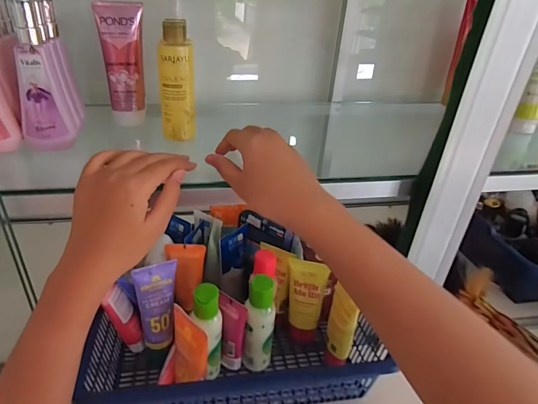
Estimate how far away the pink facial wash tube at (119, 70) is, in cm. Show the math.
Endpoints: (116, 1), (120, 125)
True span ≈ 16.6 cm
Span in the image = √((120 − 116)² + (125 − 1)²) = 124 px
Focal length ≈ 340 px
Depth = focal length × true span ÷ span in the image = 340 × 16.6 ÷ 124 = 45.5 cm
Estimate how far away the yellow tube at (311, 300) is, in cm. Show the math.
Endpoints: (312, 261), (298, 341)
True span ≈ 10.4 cm
Span in the image = √((312 − 298)² + (341 − 261)²) = 81 px
Depth = focal length × true span ÷ span in the image = 340 × 10.4 ÷ 81 = 43.7 cm
